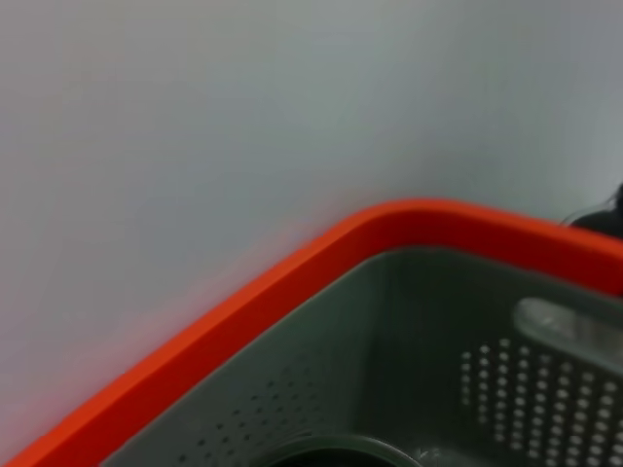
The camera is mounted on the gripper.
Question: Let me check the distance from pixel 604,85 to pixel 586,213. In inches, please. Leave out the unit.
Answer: 5.3

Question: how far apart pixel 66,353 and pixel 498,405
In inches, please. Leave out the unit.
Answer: 8.8

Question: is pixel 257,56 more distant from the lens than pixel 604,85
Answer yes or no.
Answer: no

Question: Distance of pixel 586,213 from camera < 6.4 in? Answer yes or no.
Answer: no

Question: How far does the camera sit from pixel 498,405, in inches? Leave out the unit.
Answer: 12.6

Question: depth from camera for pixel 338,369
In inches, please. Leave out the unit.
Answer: 12.0

